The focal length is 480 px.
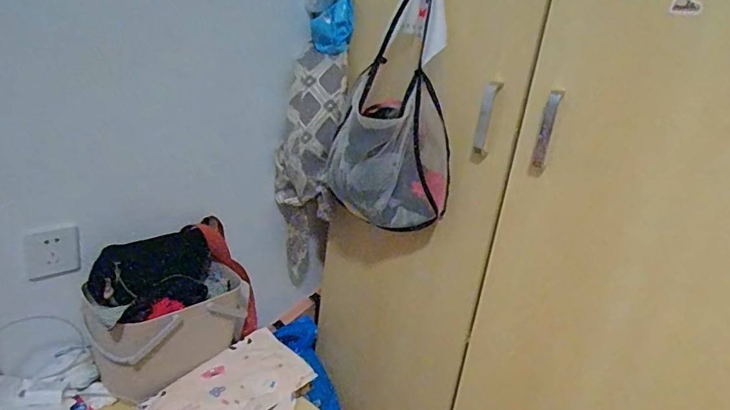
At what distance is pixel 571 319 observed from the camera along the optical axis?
0.891 meters

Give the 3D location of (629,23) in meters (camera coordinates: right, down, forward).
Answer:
(0.395, -0.272, 0.742)

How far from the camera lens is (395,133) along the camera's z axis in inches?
34.26

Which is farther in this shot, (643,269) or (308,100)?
(308,100)

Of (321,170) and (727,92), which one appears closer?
(727,92)

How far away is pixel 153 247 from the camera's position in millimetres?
856

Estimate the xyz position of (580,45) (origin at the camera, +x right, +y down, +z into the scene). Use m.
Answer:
(0.341, -0.255, 0.784)

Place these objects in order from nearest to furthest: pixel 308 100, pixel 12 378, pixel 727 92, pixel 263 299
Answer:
pixel 727 92, pixel 12 378, pixel 308 100, pixel 263 299

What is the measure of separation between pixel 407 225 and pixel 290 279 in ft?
1.496

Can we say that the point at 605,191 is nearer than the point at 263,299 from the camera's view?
Yes

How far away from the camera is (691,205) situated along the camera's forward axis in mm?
769

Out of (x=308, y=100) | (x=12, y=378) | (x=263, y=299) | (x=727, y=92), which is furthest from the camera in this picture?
(x=263, y=299)

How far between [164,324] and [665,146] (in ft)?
2.819

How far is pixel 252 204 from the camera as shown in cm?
117.7

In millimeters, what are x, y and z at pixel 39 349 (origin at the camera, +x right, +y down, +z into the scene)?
(-580, 258, 826)

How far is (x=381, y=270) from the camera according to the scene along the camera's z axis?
1.148 metres

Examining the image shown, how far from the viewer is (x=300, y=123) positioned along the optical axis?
1055 mm

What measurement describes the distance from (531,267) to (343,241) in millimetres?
448

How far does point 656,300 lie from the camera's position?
2.641ft

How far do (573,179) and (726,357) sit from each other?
13.51 inches

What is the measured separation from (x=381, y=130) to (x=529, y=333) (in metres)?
0.483

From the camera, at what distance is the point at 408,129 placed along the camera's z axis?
0.872 m

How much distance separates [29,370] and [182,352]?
0.264 metres
